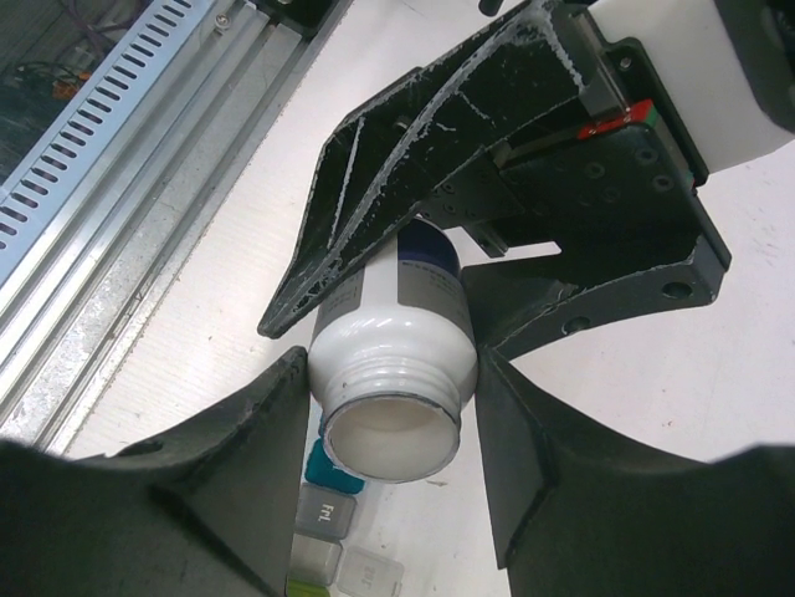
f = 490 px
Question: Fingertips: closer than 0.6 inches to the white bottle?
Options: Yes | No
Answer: No

